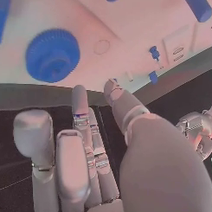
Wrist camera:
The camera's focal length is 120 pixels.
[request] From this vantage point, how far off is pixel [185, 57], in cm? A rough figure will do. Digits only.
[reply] 26
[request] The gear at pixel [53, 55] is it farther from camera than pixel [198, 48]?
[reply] no
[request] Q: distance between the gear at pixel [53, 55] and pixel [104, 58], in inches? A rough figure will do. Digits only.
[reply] 3
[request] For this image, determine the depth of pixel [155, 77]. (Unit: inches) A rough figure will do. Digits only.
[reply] 11
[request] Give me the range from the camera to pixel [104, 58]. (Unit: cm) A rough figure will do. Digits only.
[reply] 18
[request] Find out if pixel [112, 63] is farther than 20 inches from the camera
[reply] no
